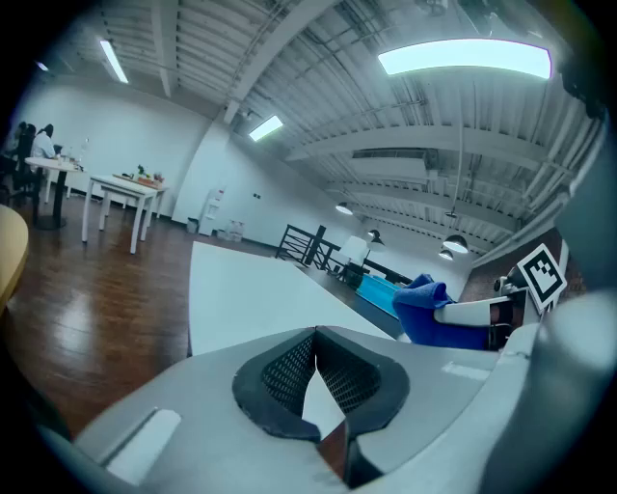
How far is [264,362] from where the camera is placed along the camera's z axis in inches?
2.13

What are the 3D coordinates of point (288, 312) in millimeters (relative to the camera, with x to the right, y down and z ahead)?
(-72, 200, 431)

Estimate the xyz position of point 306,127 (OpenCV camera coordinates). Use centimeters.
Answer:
(-11.7, -244.6, 243.9)

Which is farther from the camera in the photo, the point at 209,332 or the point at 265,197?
the point at 265,197

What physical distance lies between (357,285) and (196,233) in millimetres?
3508

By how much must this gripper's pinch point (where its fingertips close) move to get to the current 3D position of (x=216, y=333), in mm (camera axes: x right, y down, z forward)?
(-197, 115, 124)

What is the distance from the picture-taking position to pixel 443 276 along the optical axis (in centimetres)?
336.2

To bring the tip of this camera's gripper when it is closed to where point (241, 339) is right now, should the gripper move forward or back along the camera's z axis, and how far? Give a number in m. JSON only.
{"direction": "forward", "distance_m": 0.143}

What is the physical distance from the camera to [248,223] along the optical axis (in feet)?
12.761

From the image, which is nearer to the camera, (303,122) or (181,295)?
(181,295)

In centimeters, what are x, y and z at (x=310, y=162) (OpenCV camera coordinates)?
(-2.8, -252.8, 389.5)

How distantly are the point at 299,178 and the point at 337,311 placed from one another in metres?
4.508

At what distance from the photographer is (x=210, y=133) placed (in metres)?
2.381

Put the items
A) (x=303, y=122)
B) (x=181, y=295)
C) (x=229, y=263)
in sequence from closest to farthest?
(x=229, y=263)
(x=181, y=295)
(x=303, y=122)

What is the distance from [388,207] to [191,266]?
5.018 m

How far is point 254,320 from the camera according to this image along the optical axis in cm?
32.5

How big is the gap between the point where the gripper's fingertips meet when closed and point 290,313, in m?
0.360

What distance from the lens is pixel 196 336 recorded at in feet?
0.660

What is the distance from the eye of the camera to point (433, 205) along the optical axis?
2.582m

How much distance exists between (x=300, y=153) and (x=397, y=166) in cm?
236.2

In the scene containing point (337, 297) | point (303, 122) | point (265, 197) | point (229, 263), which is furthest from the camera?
point (265, 197)

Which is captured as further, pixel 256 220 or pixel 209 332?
pixel 256 220

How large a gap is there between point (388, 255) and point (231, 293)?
4.929 metres

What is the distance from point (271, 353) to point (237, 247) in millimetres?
3651

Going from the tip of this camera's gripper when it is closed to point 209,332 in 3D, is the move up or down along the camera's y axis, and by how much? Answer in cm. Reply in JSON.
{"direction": "down", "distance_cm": 11.1}

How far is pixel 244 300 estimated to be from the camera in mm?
387

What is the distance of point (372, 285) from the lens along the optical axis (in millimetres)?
873
